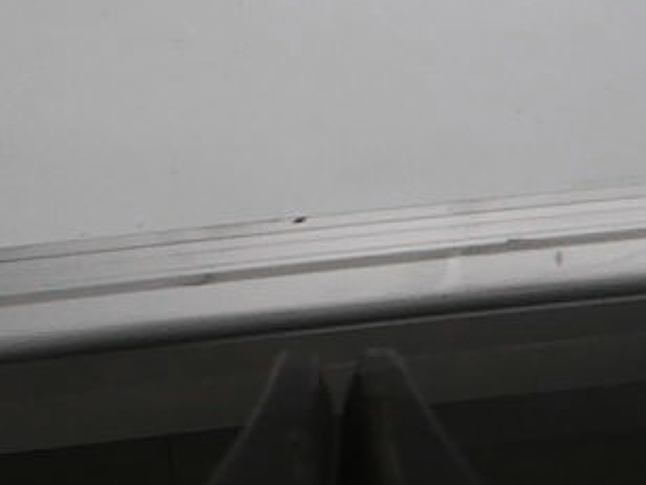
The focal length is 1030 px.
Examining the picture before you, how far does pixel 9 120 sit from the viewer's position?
0.205 m

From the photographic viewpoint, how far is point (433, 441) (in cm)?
9.4

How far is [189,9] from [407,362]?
0.086 metres

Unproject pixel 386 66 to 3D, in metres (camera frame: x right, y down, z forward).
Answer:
(0.013, -0.036, 0.211)

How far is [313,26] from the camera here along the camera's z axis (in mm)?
212

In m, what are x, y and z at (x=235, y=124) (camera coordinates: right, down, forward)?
(-0.018, -0.024, 0.208)

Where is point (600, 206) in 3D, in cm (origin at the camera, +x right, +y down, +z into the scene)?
(5.6, -0.7, 20.7)

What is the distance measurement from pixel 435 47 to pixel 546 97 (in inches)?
0.99

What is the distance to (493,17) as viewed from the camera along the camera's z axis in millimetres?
214

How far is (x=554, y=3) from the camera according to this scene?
216 millimetres

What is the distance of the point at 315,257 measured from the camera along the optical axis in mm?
203

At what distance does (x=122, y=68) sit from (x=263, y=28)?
0.030 meters

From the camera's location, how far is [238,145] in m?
0.207

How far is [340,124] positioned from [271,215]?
23mm

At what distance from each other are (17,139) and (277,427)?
0.421 ft

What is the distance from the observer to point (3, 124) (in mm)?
205

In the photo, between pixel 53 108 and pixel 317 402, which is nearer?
pixel 317 402

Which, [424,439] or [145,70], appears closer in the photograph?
[424,439]

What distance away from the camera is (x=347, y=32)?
212 millimetres

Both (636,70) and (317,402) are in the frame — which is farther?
(636,70)

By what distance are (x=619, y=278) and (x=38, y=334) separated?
112 millimetres
